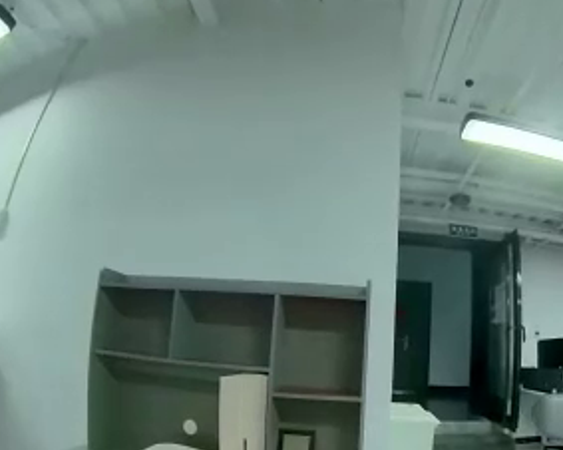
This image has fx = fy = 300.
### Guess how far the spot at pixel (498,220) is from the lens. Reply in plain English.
The camera is 10.3ft from the spot at pixel (498,220).

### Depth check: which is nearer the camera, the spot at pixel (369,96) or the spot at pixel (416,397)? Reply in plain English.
It's the spot at pixel (369,96).

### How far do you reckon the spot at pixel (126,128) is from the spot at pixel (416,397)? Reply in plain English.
Estimated: 12.7ft.

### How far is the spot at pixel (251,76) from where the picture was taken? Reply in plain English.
That's 4.4ft.

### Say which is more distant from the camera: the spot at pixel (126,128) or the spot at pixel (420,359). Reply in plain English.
My answer is the spot at pixel (420,359).

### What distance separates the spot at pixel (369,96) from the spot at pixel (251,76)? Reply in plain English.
Approximately 1.7ft.

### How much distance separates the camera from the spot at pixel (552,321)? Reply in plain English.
9.1ft from the camera.

